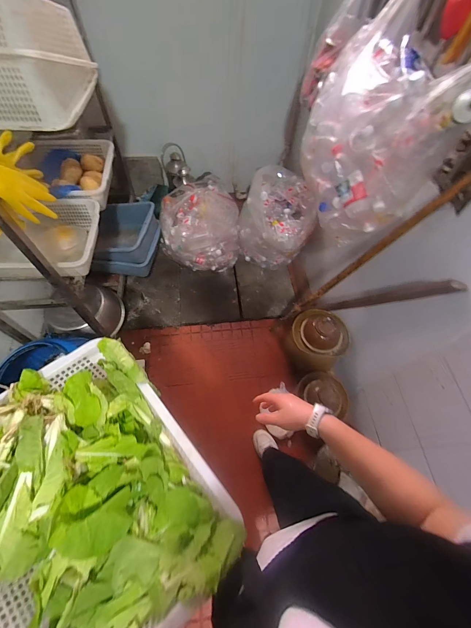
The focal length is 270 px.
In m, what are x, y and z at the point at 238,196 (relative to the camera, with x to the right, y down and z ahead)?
(0.028, -0.951, 2.225)

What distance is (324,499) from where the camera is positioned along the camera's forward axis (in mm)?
705

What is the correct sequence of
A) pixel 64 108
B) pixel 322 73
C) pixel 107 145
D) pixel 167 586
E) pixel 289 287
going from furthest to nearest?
pixel 289 287, pixel 107 145, pixel 322 73, pixel 64 108, pixel 167 586

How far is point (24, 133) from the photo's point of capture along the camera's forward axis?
79.9 cm

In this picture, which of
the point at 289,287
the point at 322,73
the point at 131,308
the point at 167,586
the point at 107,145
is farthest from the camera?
the point at 289,287

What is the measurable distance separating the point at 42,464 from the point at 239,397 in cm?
112.7

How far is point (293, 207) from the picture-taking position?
1570 mm

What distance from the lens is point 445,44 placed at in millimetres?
748

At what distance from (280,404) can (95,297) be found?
1.252 meters

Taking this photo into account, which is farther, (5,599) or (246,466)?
(246,466)

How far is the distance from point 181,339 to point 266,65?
1.693 m

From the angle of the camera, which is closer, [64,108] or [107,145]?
[64,108]

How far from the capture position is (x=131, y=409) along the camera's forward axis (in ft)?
1.802

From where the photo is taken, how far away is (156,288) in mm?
1842

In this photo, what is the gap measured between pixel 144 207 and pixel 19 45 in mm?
974

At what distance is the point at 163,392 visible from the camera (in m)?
1.508

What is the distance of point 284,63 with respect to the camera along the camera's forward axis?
1610 millimetres

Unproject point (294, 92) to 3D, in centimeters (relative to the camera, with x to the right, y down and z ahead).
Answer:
(37.9, -142.1, 175.9)

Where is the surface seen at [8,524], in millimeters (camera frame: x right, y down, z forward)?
(-366, 339, 441)

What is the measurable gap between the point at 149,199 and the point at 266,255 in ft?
3.475

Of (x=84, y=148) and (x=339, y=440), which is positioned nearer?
(x=339, y=440)

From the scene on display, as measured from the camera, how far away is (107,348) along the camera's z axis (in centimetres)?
59.5

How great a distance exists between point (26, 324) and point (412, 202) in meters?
1.770
